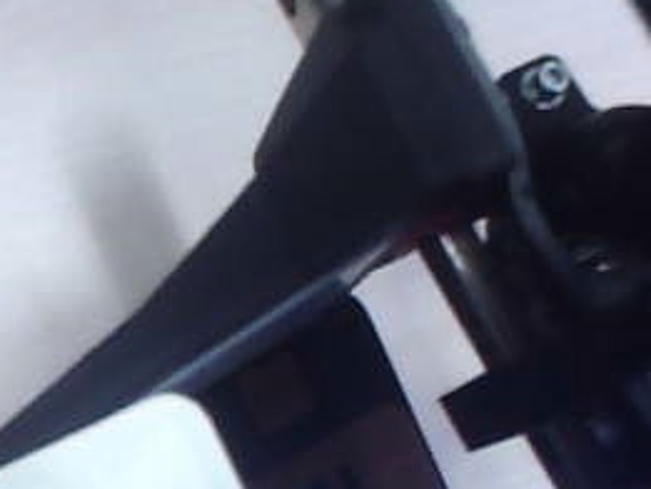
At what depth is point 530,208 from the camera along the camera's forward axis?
166mm

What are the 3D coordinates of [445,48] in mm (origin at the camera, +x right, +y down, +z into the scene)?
(16, -26, 150)

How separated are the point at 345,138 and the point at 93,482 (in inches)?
2.20

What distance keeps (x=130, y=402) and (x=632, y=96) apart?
21.1 centimetres

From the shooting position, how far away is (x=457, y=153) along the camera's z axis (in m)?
0.147

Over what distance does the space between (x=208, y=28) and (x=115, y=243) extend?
0.179ft

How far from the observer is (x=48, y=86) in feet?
0.774

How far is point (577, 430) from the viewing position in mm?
168

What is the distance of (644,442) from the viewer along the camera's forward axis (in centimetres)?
16.3

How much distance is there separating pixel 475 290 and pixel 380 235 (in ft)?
0.094

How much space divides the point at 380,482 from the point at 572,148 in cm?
8.3

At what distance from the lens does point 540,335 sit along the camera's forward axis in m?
0.168

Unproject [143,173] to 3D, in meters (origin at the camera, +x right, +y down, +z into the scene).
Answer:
(-0.039, -0.015, 0.243)

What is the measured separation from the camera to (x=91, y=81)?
0.241 meters

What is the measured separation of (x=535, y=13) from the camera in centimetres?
30.4

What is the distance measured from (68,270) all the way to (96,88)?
0.130 ft

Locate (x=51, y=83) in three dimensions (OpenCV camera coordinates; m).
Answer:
(-0.057, -0.033, 0.236)

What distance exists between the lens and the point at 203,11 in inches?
10.10
